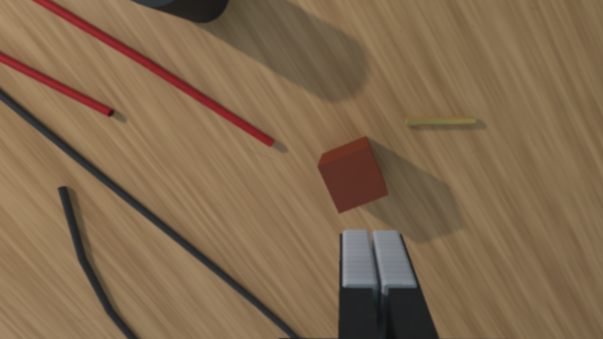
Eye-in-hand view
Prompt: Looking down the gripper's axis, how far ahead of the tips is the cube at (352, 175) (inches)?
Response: 2.4

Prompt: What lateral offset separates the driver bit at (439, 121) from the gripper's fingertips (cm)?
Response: 4.5 to the right

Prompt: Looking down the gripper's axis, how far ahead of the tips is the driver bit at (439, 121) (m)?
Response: 0.083

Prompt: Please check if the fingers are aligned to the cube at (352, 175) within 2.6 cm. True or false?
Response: True

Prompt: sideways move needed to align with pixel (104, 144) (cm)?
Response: 15.3 to the left

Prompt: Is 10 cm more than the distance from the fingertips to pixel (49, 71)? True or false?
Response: False

